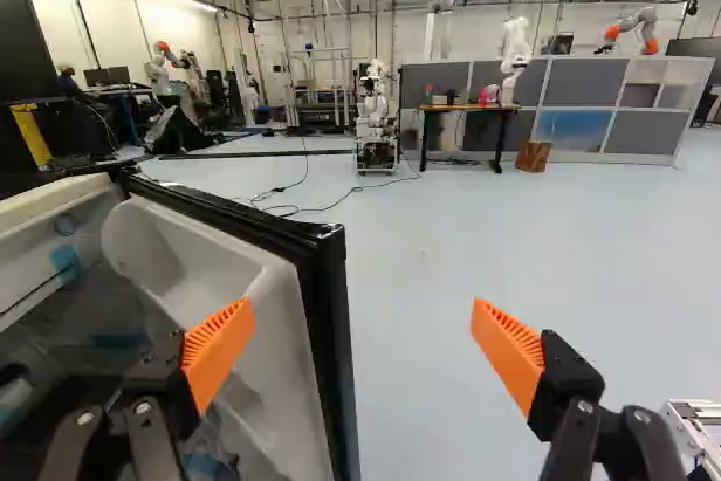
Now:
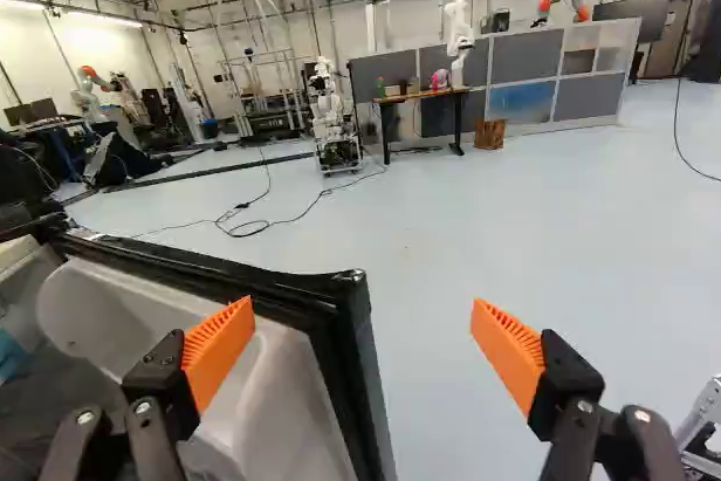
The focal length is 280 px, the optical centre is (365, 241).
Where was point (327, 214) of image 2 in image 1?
[354, 210]
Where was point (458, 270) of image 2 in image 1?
[470, 283]
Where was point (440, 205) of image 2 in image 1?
[466, 218]
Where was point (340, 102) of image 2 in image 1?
[385, 105]
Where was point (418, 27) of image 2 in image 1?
[478, 40]
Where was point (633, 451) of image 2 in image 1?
on the gripper
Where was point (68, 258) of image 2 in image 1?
[131, 195]
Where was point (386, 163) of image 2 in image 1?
[422, 170]
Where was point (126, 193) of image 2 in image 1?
[178, 163]
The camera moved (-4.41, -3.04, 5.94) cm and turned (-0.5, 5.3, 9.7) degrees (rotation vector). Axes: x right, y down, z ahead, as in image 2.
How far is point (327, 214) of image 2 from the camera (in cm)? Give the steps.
Same point in image 1: (354, 210)
Lens distortion: small
With the camera's turn undone = (354, 210) rotated by (0.5, -5.3, -9.7) degrees = (323, 212)
Parallax in x = 323 - 327 = -4 px, too small to triangulate
Estimated depth ≈ 235.9 cm
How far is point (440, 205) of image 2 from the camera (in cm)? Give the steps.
Same point in image 1: (466, 218)
Lens distortion: small
With the camera's turn undone = (466, 218) rotated by (0.5, -5.3, -9.7) degrees = (432, 202)
Parallax in x = 432 - 440 = -8 px, too small to triangulate
Estimated depth ≈ 223.0 cm
